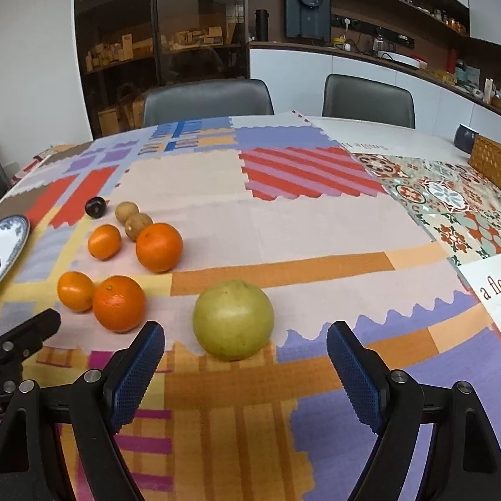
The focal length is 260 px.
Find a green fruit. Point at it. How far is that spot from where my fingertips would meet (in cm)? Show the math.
Where the fingertips would meet: pixel (248, 324), depth ≈ 12.9 cm
Green fruit: pixel (233, 313), depth ≈ 13.2 cm
Forward = object depth − fingertip depth = 13.2 − 12.9 = 0.3 cm
Right of the fingertips ≈ -0.7 cm
Down from the fingertips ≈ -0.5 cm
Total distance = √(forward² + right² + down²) = √(0.3² + (-0.7)² + (-0.5)²) = 0.9 cm
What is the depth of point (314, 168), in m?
0.350
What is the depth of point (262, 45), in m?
0.828
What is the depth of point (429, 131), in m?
1.120
